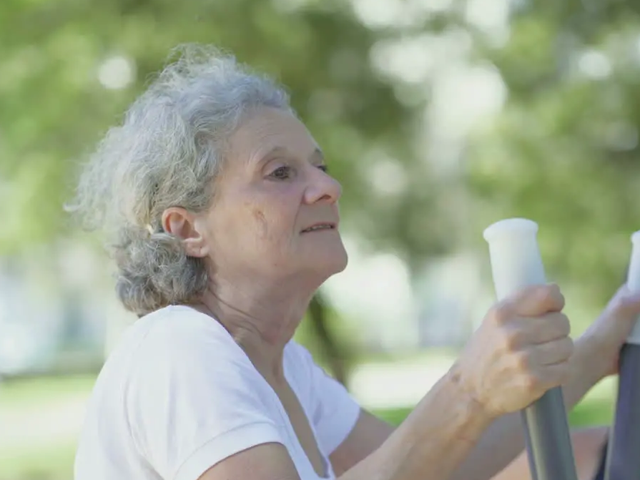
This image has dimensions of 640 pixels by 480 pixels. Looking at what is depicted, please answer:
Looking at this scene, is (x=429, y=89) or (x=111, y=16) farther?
(x=429, y=89)

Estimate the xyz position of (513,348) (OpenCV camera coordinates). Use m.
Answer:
(0.22, 0.12, 1.17)

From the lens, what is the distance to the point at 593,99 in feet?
27.0

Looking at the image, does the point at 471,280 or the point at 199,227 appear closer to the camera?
the point at 199,227

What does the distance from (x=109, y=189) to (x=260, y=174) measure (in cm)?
39

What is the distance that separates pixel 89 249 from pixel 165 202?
33.0 ft

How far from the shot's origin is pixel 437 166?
655 inches

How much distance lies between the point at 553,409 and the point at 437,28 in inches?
345

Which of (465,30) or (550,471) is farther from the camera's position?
(465,30)

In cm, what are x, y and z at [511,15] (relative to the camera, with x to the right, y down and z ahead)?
(150, -176, 828)

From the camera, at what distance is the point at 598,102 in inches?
322

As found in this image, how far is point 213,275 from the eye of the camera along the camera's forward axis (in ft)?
6.11

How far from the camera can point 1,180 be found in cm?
1024

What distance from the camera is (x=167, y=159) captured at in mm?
1877

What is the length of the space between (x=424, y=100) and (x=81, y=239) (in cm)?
380

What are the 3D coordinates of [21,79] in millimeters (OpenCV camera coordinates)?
(-2418, -1304, 8550)

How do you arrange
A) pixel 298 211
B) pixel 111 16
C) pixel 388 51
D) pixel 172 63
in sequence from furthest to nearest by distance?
pixel 388 51 → pixel 111 16 → pixel 172 63 → pixel 298 211

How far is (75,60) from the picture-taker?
824cm

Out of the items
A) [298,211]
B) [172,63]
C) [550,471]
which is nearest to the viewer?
[550,471]

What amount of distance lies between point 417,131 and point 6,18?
4.86 m

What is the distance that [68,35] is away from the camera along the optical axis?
8.08 m

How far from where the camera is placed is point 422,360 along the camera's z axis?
32640 mm

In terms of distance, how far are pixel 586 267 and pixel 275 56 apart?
3441mm
